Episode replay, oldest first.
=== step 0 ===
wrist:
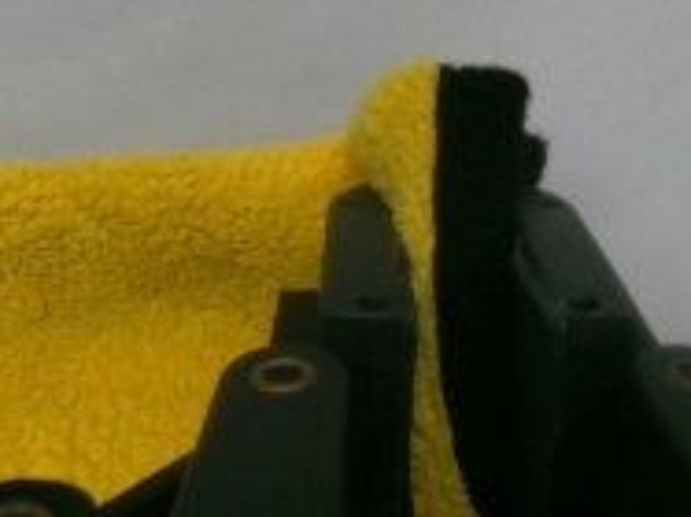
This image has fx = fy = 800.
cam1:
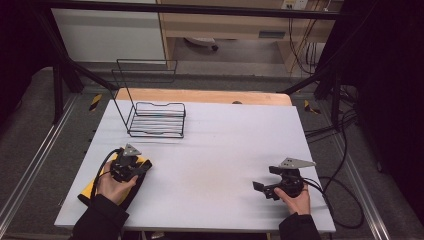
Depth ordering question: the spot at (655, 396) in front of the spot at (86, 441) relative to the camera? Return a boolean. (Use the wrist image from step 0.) true
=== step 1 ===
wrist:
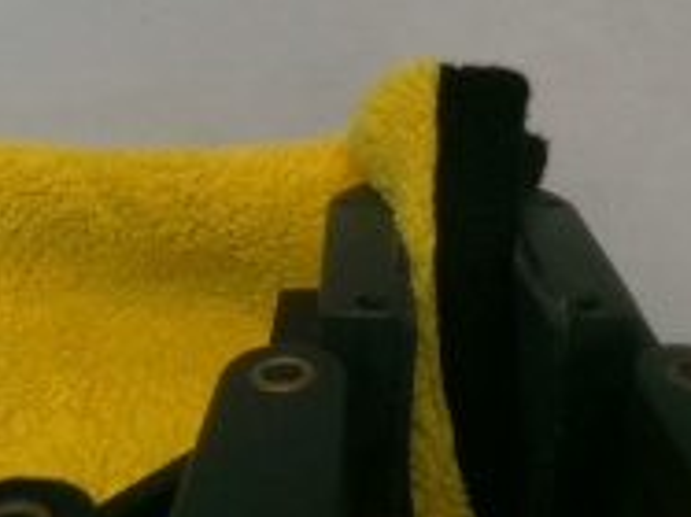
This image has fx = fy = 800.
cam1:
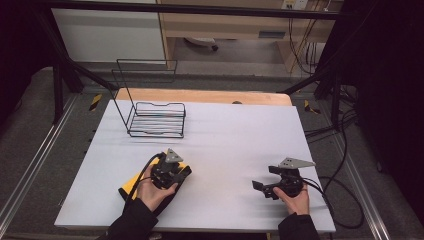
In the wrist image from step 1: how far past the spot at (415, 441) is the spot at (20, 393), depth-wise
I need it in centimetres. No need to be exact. 3 cm
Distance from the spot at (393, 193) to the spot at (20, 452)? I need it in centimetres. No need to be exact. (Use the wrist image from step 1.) 6 cm
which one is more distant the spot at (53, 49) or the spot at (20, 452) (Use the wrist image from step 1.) the spot at (53, 49)
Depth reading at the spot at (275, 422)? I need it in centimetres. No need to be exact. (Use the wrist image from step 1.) 7 cm
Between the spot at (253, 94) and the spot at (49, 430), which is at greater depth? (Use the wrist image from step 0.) the spot at (253, 94)
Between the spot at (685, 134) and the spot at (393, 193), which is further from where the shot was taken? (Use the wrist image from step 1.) the spot at (685, 134)
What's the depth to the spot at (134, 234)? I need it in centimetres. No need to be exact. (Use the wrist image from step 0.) 10 cm
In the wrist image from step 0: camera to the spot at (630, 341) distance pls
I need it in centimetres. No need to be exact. 7 cm
